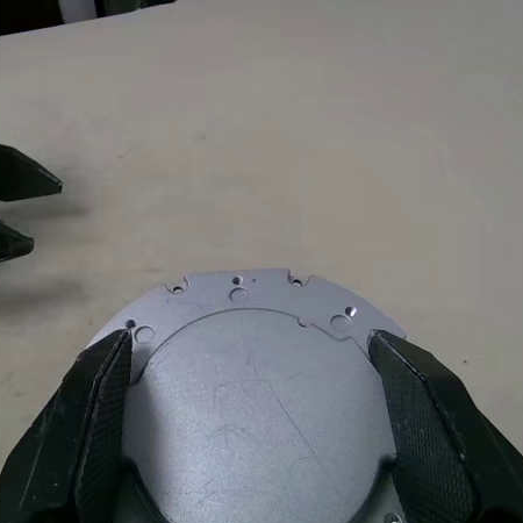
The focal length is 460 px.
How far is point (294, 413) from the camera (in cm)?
9.1
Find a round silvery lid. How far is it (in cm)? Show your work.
Location: (258, 441)
Opposite edges: (126, 413), (387, 413)
Apparent size = 387 - 126 = 261 px
True size ≈ 5.2 cm
Depth = focal length * true size / apparent size = 460 * 5.2 / 261 = 9.2 cm
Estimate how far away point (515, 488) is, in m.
0.06
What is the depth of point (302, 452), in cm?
8.6
